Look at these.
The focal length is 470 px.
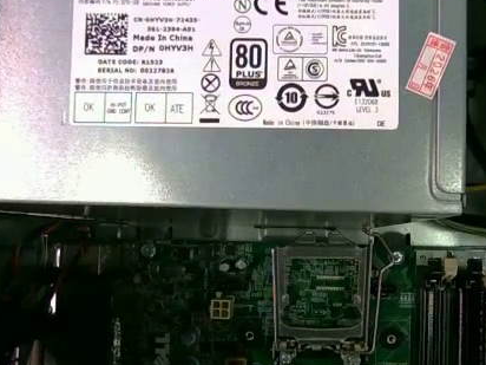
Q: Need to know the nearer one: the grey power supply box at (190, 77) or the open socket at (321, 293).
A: I'd say the grey power supply box.
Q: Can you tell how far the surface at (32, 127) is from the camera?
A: The camera is 11.7 centimetres from the surface at (32, 127).
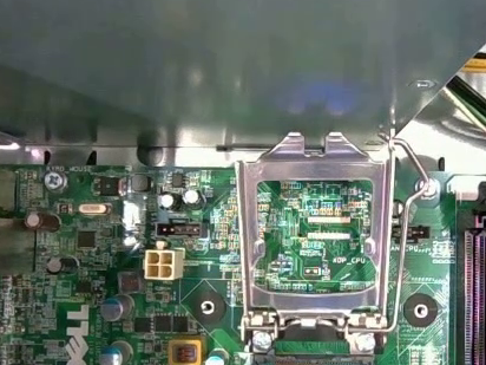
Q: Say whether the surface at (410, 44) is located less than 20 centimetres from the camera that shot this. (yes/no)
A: yes
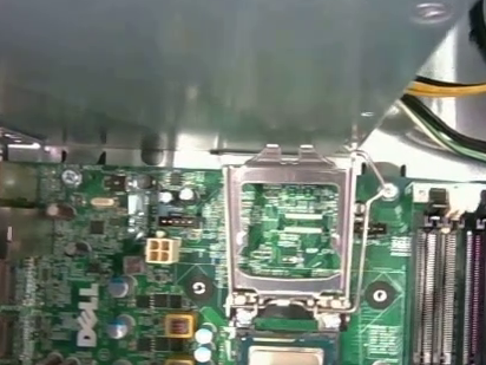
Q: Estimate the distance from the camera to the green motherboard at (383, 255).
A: That's 18.8 centimetres.
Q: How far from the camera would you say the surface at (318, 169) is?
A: Roughly 17.0 centimetres from the viewpoint.
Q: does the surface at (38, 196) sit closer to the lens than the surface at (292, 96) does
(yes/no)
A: no
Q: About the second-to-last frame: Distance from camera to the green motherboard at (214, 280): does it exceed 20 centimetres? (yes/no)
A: no
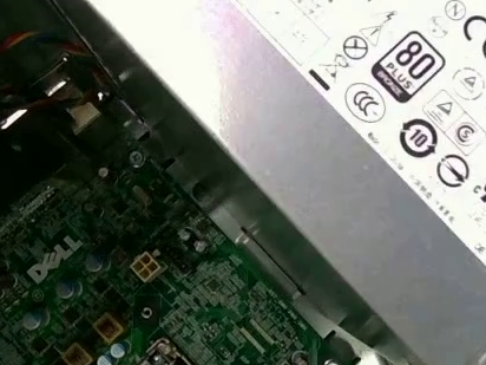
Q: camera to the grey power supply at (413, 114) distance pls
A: Roughly 8.0 centimetres.
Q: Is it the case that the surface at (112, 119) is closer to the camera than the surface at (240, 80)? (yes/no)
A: no
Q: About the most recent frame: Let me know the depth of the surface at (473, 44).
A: Roughly 8.2 centimetres.
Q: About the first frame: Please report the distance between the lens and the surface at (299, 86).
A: 11.1 centimetres, roughly.
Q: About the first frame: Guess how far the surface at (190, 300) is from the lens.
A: It's roughly 25.0 centimetres from the lens.
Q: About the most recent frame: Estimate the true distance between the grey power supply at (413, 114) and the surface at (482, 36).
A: It comes to 2.0 centimetres.
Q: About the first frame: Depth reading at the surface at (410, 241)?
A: 24.7 centimetres.
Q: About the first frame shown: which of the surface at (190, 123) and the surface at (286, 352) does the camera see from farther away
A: The surface at (286, 352) is more distant.
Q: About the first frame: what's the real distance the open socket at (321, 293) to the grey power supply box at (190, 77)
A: Looks like 16.2 centimetres.
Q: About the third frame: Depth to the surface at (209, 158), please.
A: 20.6 centimetres, roughly.
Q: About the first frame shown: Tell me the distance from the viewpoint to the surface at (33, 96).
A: I'd estimate 11.8 centimetres.
